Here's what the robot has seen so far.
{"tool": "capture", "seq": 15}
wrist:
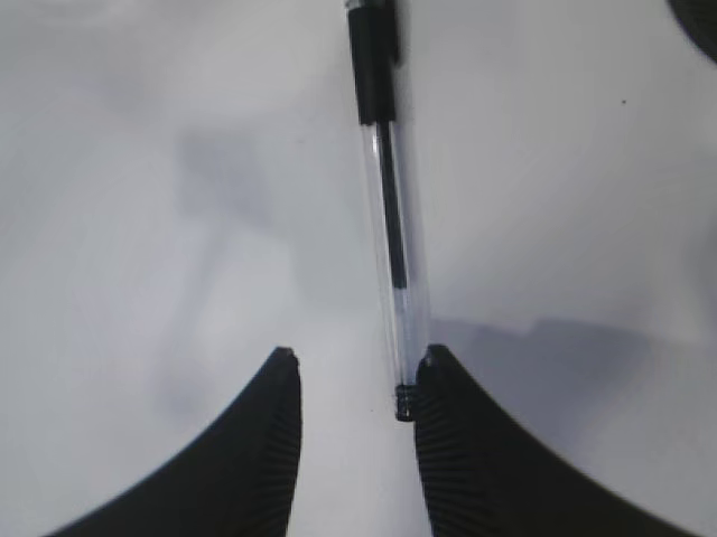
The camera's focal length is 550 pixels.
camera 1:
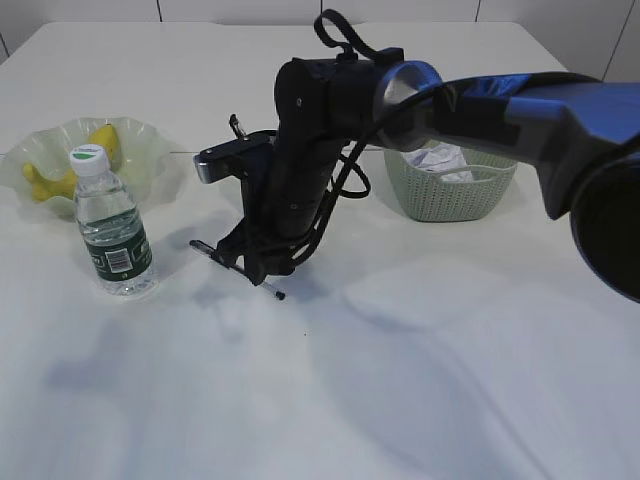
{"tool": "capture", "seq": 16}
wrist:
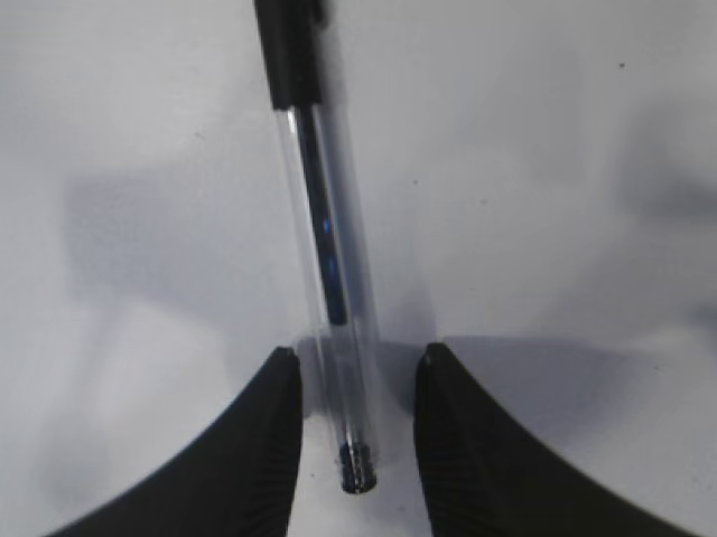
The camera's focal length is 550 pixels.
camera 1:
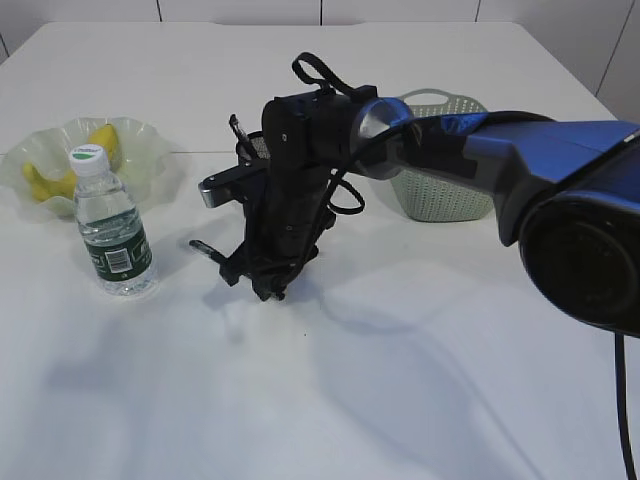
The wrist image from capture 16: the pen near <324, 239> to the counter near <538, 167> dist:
4.7 cm
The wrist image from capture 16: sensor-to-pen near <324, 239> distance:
11.8 cm
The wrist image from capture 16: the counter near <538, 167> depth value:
11.4 cm
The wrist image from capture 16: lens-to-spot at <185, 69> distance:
11.7 cm
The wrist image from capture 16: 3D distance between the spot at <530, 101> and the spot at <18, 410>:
13.6 cm
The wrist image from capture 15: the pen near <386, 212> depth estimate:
15.5 cm
